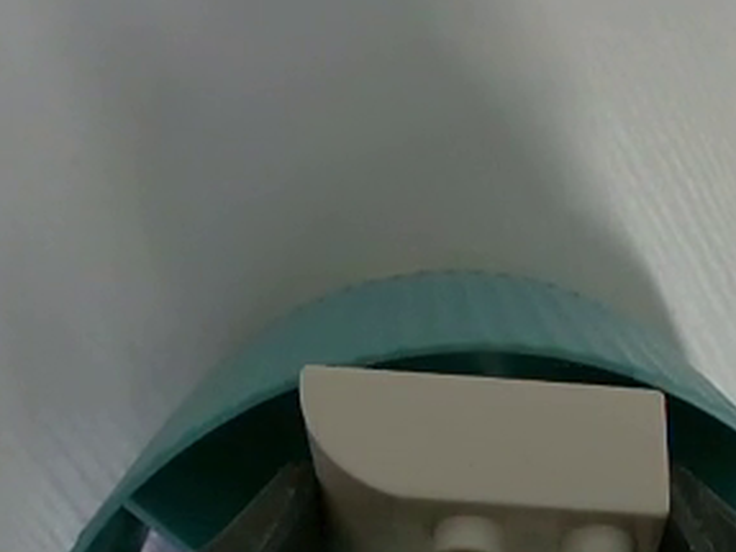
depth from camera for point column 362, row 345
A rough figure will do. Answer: Roughly 16 centimetres
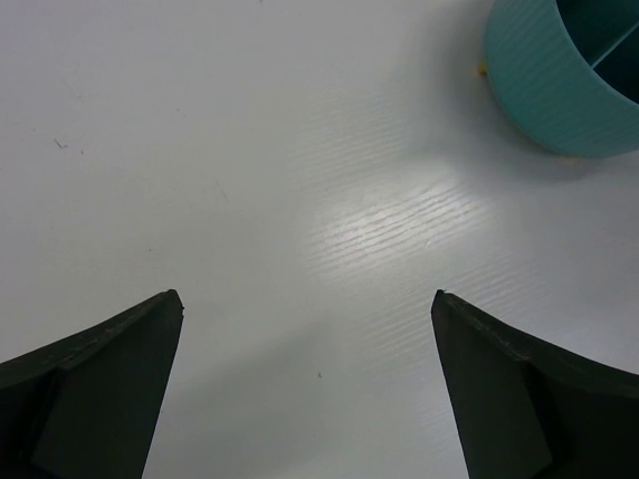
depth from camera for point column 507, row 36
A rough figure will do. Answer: Roughly 26 centimetres
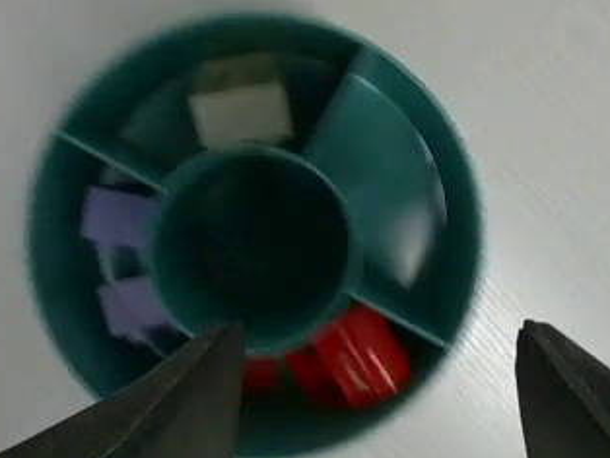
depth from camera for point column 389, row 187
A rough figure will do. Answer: Roughly 26 centimetres
